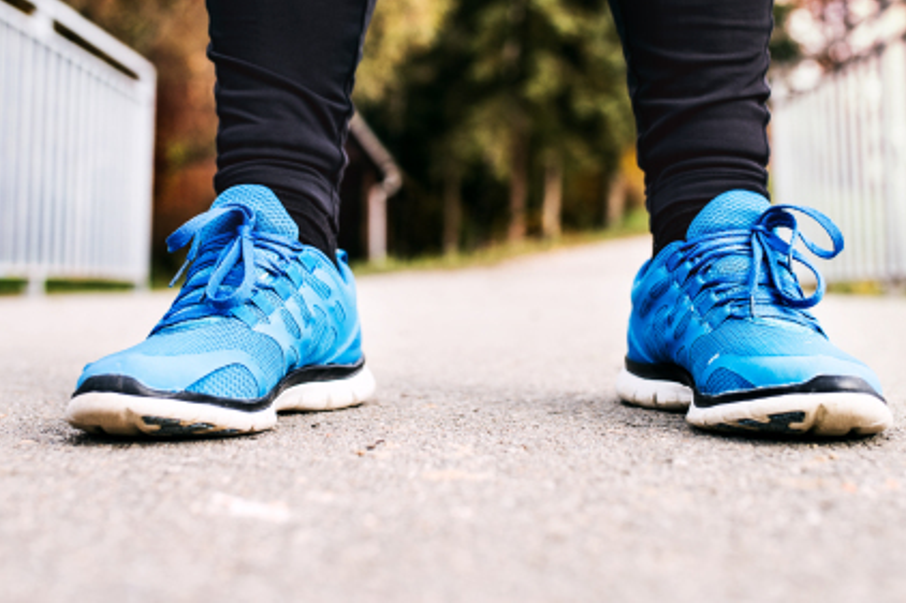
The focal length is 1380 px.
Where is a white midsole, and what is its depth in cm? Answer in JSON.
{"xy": [207, 413], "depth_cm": 88.2}
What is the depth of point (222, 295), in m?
0.962
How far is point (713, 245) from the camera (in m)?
1.001
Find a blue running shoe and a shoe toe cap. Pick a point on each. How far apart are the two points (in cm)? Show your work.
Blue running shoe: at (235, 333), depth: about 94.4 cm
Shoe toe cap: at (170, 370), depth: about 88.7 cm
Difference across the image: about 3.6 cm
Depth difference = 94.4 - 88.7 = 5.7 cm
Distance = sqrt(difference across the image^2 + depth difference^2) = sqrt(3.6^2 + 5.7^2) = 6.7 cm
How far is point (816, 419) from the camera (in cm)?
87.4
